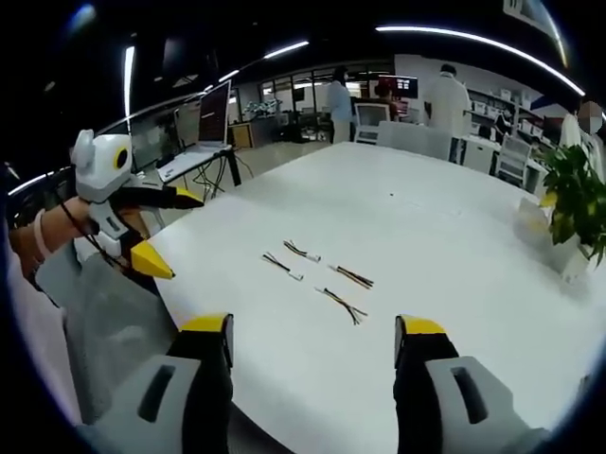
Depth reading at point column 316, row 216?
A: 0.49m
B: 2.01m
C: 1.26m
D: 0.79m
A
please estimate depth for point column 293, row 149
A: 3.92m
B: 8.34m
A
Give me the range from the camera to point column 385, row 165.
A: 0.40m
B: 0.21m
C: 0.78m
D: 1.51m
C
